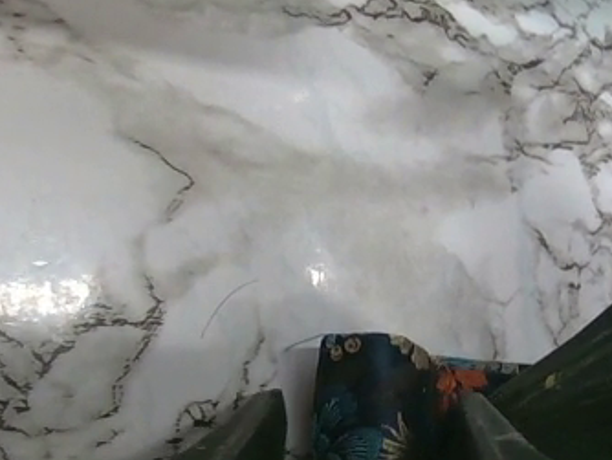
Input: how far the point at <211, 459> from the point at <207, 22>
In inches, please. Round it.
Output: 4 inches.
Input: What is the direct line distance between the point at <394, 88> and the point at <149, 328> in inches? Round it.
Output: 4 inches.
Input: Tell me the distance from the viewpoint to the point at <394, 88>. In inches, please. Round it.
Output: 8 inches.
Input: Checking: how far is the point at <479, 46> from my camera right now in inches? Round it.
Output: 9 inches.
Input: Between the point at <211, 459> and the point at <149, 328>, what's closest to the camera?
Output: The point at <211, 459>.
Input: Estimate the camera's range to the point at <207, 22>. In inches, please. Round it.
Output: 6 inches.
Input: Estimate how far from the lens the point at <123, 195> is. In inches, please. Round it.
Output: 6 inches.
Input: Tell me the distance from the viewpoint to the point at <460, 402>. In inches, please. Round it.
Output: 5 inches.
